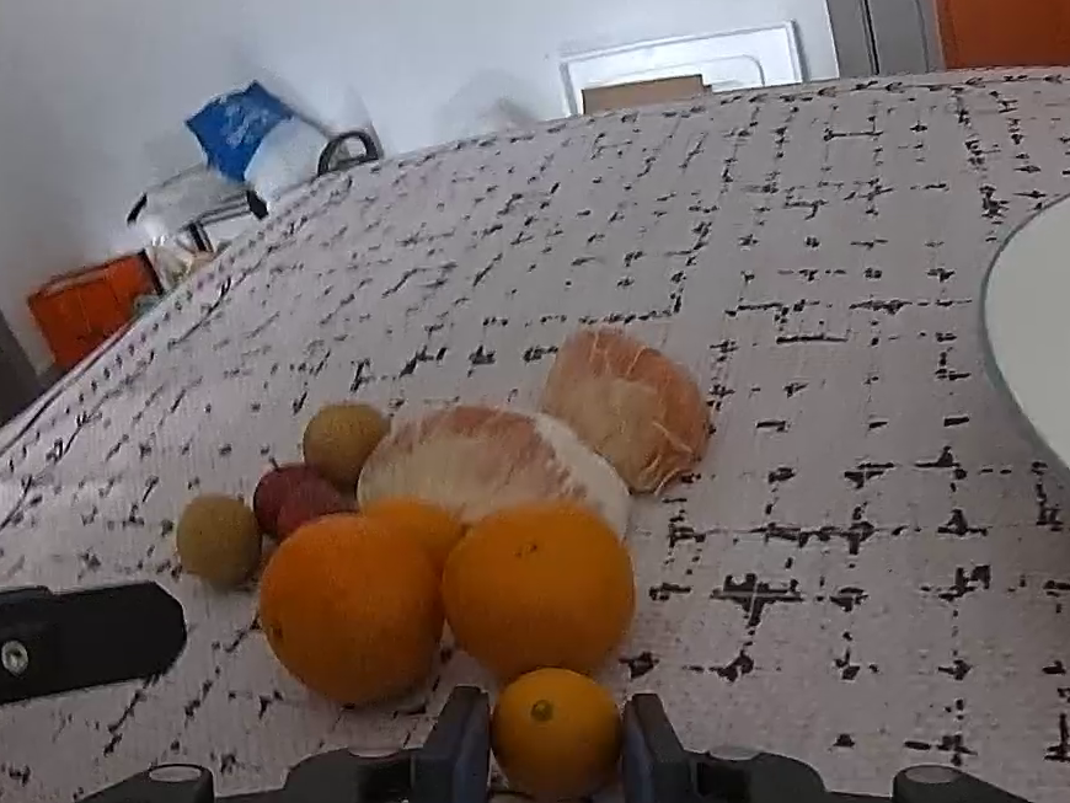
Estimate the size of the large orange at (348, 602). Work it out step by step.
Actual size ≈ 4.1 cm
Edge pixels: (340, 516), (358, 703)
Size in the image = √((358 - 340)² + (703 - 516)²) = 188 px
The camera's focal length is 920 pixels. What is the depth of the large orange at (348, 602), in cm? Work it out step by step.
Depth = focal length × actual size / size in the image = 920 × 4.1 / 188 = 20.1 cm
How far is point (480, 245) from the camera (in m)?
0.400
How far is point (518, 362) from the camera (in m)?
0.302
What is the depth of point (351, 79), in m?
1.841
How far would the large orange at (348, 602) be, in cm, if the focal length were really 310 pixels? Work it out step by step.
Depth = focal length × actual size / size in the image = 310 × 4.1 / 188 = 6.8 cm
